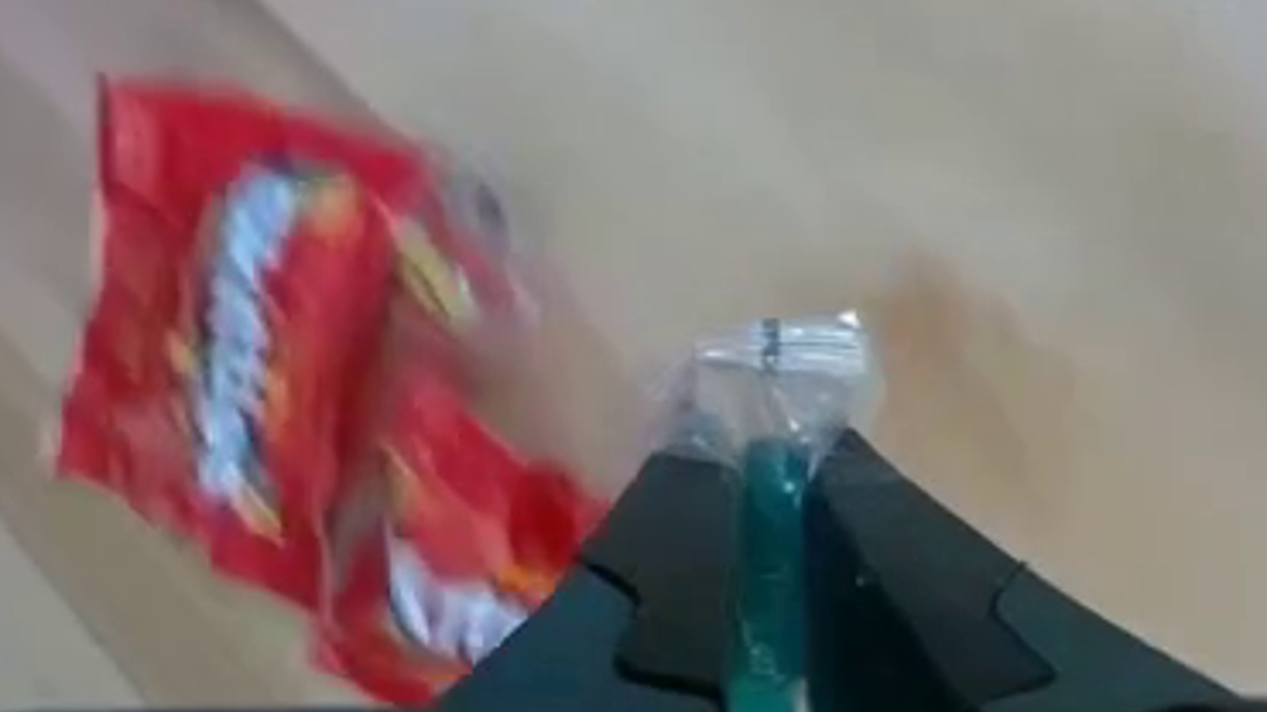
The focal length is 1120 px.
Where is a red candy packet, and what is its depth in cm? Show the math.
Position in the image: (255, 196)
Opposite edges: (165, 525), (272, 107)
Size in pixels = √((272 - 165)² + (525 - 107)²) = 431 px
Physical size ≈ 7.9 cm
Depth = focal length · physical size / size in pixels = 1120 · 7.9 / 431 = 20.5 cm
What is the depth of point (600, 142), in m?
0.176
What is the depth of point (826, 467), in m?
0.095
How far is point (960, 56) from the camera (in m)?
0.155
